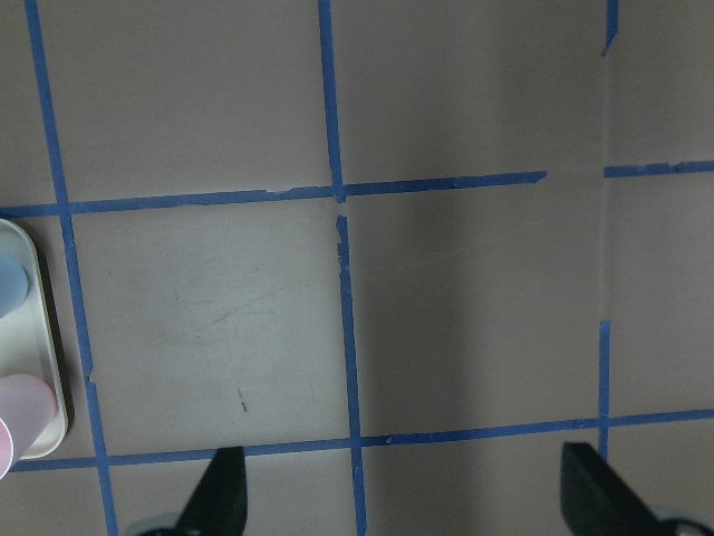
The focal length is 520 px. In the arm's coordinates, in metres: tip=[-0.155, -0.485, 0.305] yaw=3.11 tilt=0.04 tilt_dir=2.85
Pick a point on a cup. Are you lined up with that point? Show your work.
Cup: pixel (28, 402)
Spot straight below the gripper: (361, 290)
Gap right in the picture ≈ -0.283 m
Gap up in the picture ≈ -0.081 m
Picture right, in the arm's axes = (cos(yaw), sin(yaw)) = (cos(3.11), sin(3.11)) = (-1.000, 0.032)
Picture up, in the arm's axes = (-sin(yaw), cos(yaw)) = (-0.032, -1.000)
Move = gap right * picture right + gap up * picture up = -0.283 * (-1.000, 0.032) + (-0.081) * (-0.032, -1.000) = (0.286, 0.072) m
Goal = tip + move = (-0.155, -0.485) + (0.286, 0.072) = (0.131, -0.413) m
Length of the move = sqrt(0.286^2 + 0.072^2) = 0.295 m
Lined up (within 0.02 m)? 0.295 >= 0.02, so no
